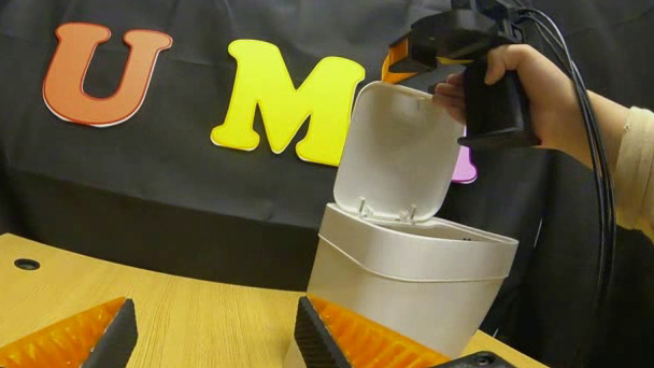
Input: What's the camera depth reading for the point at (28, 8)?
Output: Around 49.1 cm
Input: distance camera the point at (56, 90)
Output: Around 55.5 cm
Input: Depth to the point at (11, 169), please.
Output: Around 51.6 cm
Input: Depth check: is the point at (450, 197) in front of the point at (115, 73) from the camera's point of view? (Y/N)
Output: N
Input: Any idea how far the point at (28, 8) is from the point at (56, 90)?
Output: Around 29.1 cm
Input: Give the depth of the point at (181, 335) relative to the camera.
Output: Around 44.8 cm
